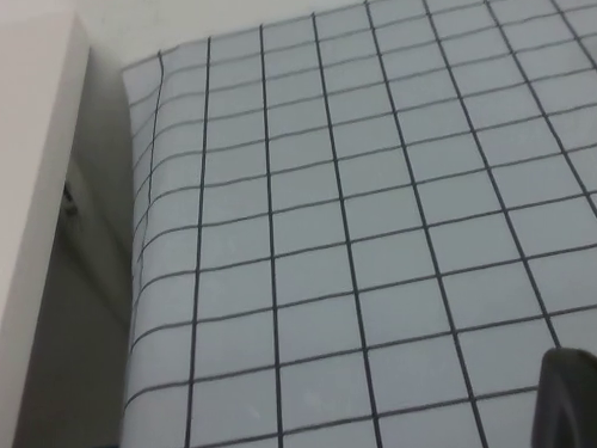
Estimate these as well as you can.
Looking through the camera, the point at [108, 418] is about 104.5 cm away.
Looking at the point at [567, 99] and the point at [393, 311], the one further back is the point at [567, 99].
Along the camera's viewing axis, the point at [307, 315] is 44.9 cm out.
In this image, the depth of the point at [333, 295] is roughly 45.7 cm.
